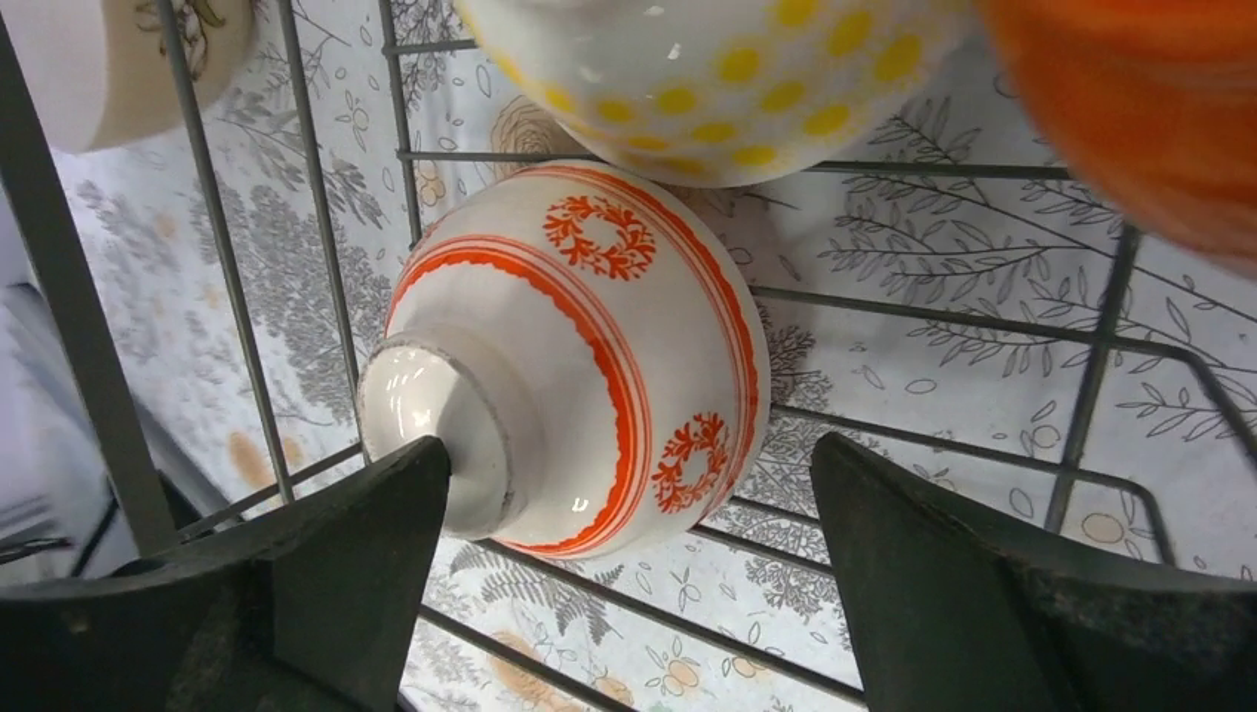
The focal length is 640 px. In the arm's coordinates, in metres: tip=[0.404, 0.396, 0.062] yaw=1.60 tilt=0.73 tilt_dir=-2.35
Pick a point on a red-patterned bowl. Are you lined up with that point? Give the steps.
Red-patterned bowl: pixel (592, 356)
Where the gripper would land if it went straight down: (631, 442)
Gap right in the image ≈ -0.001 m
Gap up in the image ≈ 0.025 m
Image right, in the arm's axes = (cos(yaw), sin(yaw)) = (cos(1.60), sin(1.60)) = (-0.029, 1.000)
Image up, in the arm's axes = (-sin(yaw), cos(yaw)) = (-1.000, -0.029)
Move = gap right * image right + gap up * image up = -0.001 * (-0.029, 1.000) + 0.025 * (-1.000, -0.029) = (-0.025, -0.002) m
New position = tip + move = (0.404, 0.396) + (-0.025, -0.002) = (0.379, 0.394) m
Distance to move = sqrt((-0.025)^2 + (-0.002)^2) = 0.025 m
Lined up (within 0.02 m)? 0.025 >= 0.02, so no
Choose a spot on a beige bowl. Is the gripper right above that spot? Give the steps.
Beige bowl: pixel (135, 60)
Where the gripper would land if it went straight down: (631, 442)
Gap right in the image ≈ -0.185 m
Gap up in the image ≈ 0.088 m
Image right, in the arm's axes = (cos(yaw), sin(yaw)) = (cos(1.60), sin(1.60)) = (-0.029, 1.000)
Image up, in the arm's axes = (-sin(yaw), cos(yaw)) = (-1.000, -0.029)
Move = gap right * image right + gap up * image up = -0.185 * (-0.029, 1.000) + 0.088 * (-1.000, -0.029) = (-0.083, -0.188) m
New position = tip + move = (0.404, 0.396) + (-0.083, -0.188) = (0.321, 0.208) m
Distance to move = sqrt((-0.083)^2 + (-0.188)^2) = 0.206 m
Lined up (within 0.02 m)? 0.206 >= 0.02, so no
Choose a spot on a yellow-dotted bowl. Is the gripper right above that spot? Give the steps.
Yellow-dotted bowl: pixel (713, 76)
Where the gripper would land if it went straight down: (631, 442)
Gap right in the image ≈ 0.022 m
Gap up in the image ≈ 0.076 m
Image right, in the arm's axes = (cos(yaw), sin(yaw)) = (cos(1.60), sin(1.60)) = (-0.029, 1.000)
Image up, in the arm's axes = (-sin(yaw), cos(yaw)) = (-1.000, -0.029)
Move = gap right * image right + gap up * image up = 0.022 * (-0.029, 1.000) + 0.076 * (-1.000, -0.029) = (-0.077, 0.020) m
New position = tip + move = (0.404, 0.396) + (-0.077, 0.020) = (0.327, 0.416) m
Distance to move = sqrt((-0.077)^2 + 0.020^2) = 0.080 m
Lined up (within 0.02 m)? 0.080 >= 0.02, so no
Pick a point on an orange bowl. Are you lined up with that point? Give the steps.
Orange bowl: pixel (1142, 104)
Where the gripper would land if it went straight down: (631, 442)
Gap right in the image ≈ 0.078 m
Gap up in the image ≈ 0.072 m
Image right, in the arm's axes = (cos(yaw), sin(yaw)) = (cos(1.60), sin(1.60)) = (-0.029, 1.000)
Image up, in the arm's axes = (-sin(yaw), cos(yaw)) = (-1.000, -0.029)
Move = gap right * image right + gap up * image up = 0.078 * (-0.029, 1.000) + 0.072 * (-1.000, -0.029) = (-0.074, 0.076) m
New position = tip + move = (0.404, 0.396) + (-0.074, 0.076) = (0.330, 0.472) m
Distance to move = sqrt((-0.074)^2 + 0.076^2) = 0.106 m
Lined up (within 0.02 m)? 0.106 >= 0.02, so no
